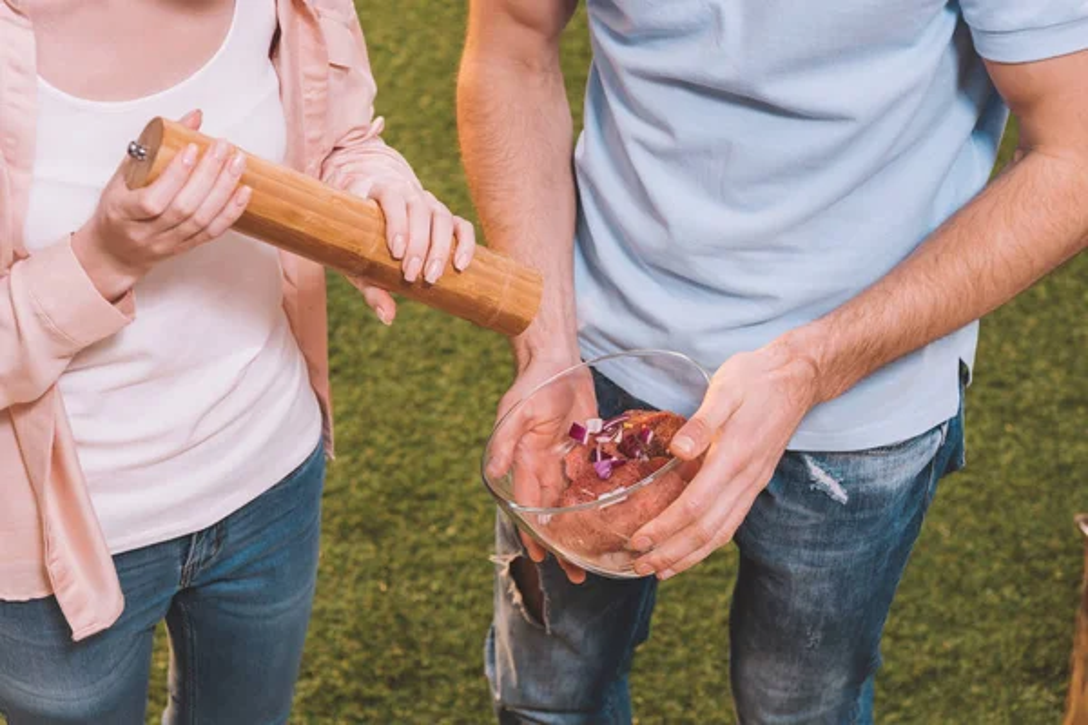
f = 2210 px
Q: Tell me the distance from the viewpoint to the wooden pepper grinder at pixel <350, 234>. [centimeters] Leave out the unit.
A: 144.7
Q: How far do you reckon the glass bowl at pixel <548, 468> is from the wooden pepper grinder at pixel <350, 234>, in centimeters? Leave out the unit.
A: 27.3
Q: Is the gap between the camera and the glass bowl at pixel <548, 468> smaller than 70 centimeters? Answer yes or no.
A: no
